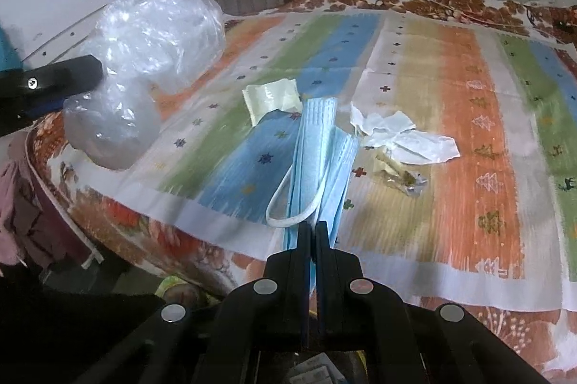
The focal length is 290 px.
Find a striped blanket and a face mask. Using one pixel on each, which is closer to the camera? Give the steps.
Striped blanket: pixel (552, 211), depth ≈ 29.5 cm
Face mask: pixel (316, 177), depth ≈ 12.9 cm
Depths: 12.9 < 29.5
Closer to the camera: face mask
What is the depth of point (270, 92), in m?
0.486
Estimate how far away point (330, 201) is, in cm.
13.0
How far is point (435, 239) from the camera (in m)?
0.304
